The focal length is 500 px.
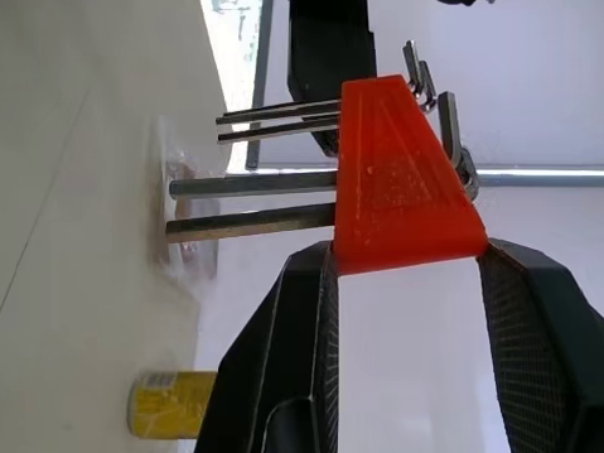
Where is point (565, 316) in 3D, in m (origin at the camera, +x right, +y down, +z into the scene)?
(0.036, 0.012, 0.066)

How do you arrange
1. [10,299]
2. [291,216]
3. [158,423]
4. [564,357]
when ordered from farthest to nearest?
[158,423] > [10,299] > [291,216] > [564,357]

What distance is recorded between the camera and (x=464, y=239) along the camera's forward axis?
95 mm

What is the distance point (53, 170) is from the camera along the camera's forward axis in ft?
1.119

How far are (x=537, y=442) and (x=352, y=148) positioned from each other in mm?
75

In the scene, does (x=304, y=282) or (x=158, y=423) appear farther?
(x=158, y=423)

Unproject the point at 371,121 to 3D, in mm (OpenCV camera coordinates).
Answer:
(18, -27, 128)

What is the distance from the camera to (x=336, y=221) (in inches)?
4.09

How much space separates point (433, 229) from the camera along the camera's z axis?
97 mm

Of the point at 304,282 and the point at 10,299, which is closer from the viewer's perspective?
the point at 304,282

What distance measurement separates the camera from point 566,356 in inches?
2.41

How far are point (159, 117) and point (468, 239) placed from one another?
0.474 m

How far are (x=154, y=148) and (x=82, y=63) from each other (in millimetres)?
136

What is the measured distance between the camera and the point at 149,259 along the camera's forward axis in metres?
0.498

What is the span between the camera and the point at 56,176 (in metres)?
0.344

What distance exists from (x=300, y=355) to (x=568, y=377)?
0.034m

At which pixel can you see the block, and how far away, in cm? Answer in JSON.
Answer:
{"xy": [401, 182], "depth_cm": 10.9}

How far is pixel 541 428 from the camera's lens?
0.067 meters
